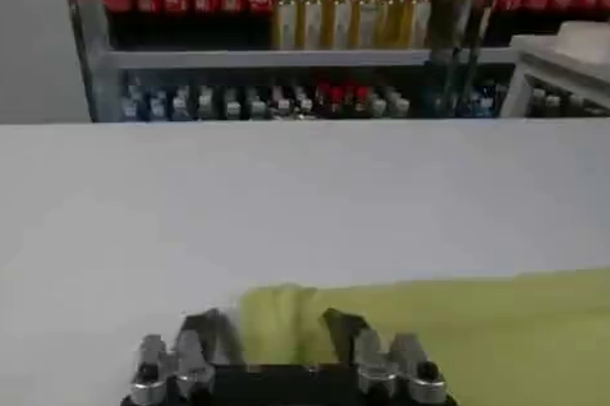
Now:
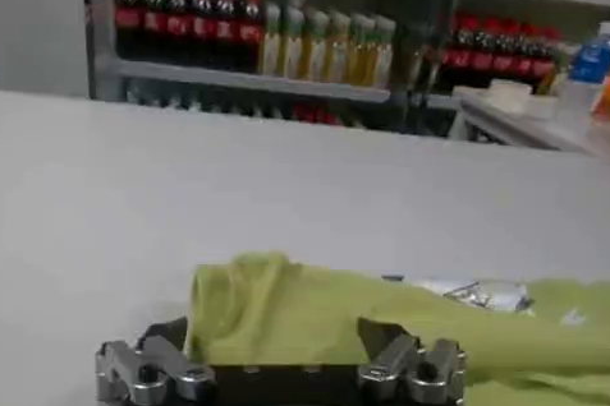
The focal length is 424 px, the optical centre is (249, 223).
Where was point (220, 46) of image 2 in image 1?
[228, 21]
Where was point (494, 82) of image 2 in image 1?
[564, 25]
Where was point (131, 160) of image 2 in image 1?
[144, 226]
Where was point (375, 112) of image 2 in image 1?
[413, 77]
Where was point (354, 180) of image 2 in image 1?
[467, 216]
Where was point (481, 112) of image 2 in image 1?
[548, 64]
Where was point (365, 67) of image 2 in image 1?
[398, 24]
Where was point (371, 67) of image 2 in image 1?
[406, 23]
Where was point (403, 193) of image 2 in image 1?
[546, 232]
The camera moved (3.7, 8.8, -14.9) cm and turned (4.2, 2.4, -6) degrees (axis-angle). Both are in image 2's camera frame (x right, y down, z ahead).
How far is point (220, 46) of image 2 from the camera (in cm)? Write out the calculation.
Match in image 1: (228, 21)
Lens distortion: small
With the camera's turn undone = (228, 21) rotated by (-4.2, -2.4, 6) degrees = (230, 56)
Disparity in x = 230 - 220 = 10 px
Pixels from centre = 230 - 249 = -19 px
Depth = (focal length * move right - pixels from centre * move ahead) / disparity = (424 * 3.7 - (-19) * (-14.9)) / 10 = (1568.8 - 283.1) / 10 = 1285.7 / 10 = 128.6 cm
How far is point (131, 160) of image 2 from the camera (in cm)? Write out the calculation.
Match in image 1: (144, 226)
Lens distortion: small
With the camera's turn undone = (144, 226) rotated by (-4.2, -2.4, 6) degrees = (123, 245)
Disparity in y = 245 - 160 = 85 px
Pixels from centre = 245 - 223 = 22 px
Depth = (focal length * move down - pixels from centre * move ahead) / disparity = (424 * 8.8 - 22 * (-14.9)) / 85 = (3731.2 - (-327.8)) / 85 = 4059 / 85 = 47.8 cm
